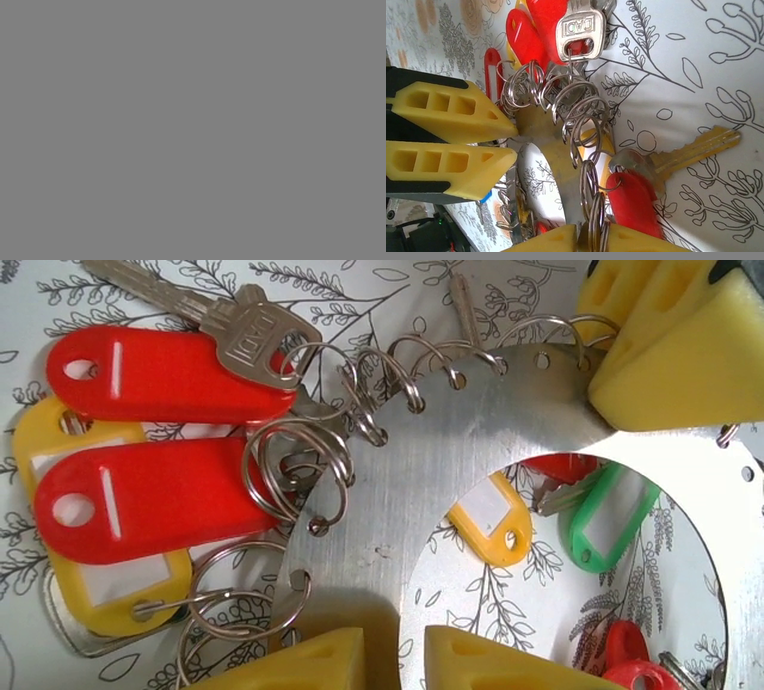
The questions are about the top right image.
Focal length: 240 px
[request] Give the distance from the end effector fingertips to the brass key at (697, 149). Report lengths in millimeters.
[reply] 50 mm, roughly.
